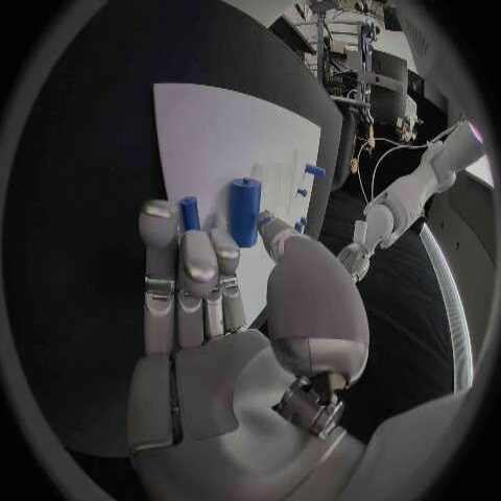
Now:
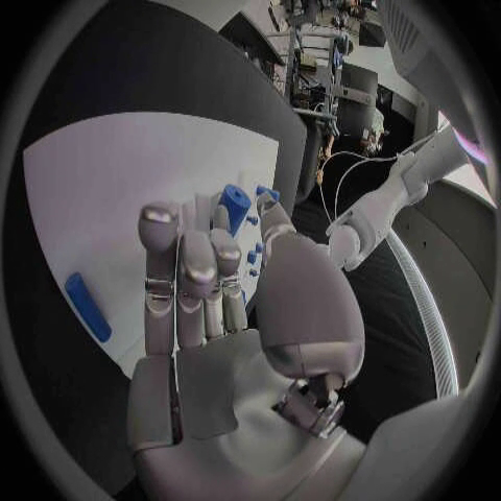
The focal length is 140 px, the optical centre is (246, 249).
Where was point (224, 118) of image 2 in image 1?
[285, 105]
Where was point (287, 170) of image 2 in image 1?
[326, 154]
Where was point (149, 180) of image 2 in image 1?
[243, 141]
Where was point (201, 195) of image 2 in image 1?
[272, 162]
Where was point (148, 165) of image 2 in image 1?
[243, 131]
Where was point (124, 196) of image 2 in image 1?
[227, 148]
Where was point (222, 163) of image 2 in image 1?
[285, 140]
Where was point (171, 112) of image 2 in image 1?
[255, 96]
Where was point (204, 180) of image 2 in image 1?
[273, 150]
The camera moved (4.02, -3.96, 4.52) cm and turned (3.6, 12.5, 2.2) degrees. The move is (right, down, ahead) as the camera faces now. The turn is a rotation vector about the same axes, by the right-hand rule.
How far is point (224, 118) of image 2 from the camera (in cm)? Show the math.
Same point in image 1: (285, 105)
Lens distortion: too large to triangulate
Depth ≈ 13.9 cm
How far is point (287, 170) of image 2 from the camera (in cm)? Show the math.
Same point in image 1: (326, 154)
Lens distortion: too large to triangulate
Depth ≈ 41.3 cm
